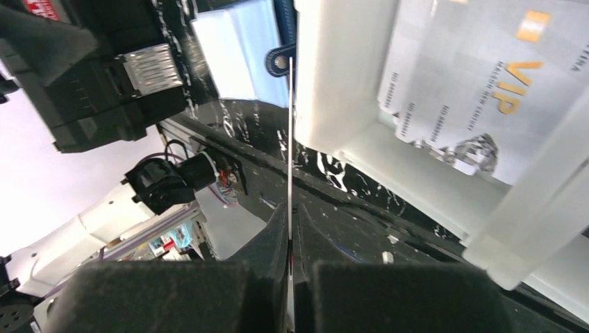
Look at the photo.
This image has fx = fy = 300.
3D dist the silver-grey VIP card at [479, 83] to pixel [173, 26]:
43.2 centimetres.
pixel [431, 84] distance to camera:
17.0 centimetres.
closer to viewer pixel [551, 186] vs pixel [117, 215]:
Pixel [551, 186].
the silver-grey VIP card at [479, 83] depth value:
15.2 centimetres.
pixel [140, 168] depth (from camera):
49.8 centimetres.
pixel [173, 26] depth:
44.2 centimetres.
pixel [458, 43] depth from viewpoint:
15.0 centimetres.
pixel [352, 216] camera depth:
32.3 centimetres.
